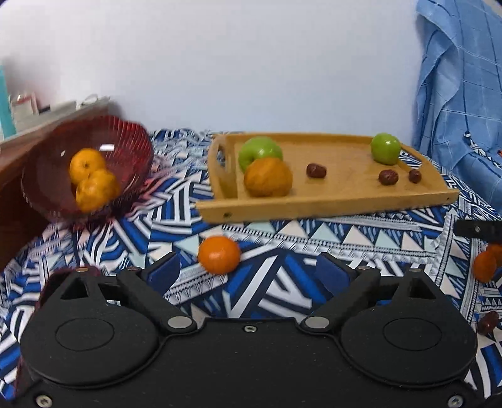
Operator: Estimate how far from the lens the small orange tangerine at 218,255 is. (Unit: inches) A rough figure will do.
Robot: 7 inches.
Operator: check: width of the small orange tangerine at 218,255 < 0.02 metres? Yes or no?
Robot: No.
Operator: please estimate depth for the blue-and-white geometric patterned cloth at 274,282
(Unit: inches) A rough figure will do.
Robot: 7 inches.
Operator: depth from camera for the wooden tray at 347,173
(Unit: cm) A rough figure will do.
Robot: 33 centimetres.
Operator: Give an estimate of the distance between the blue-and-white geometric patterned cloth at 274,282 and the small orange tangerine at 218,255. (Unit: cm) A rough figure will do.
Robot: 5 centimetres.
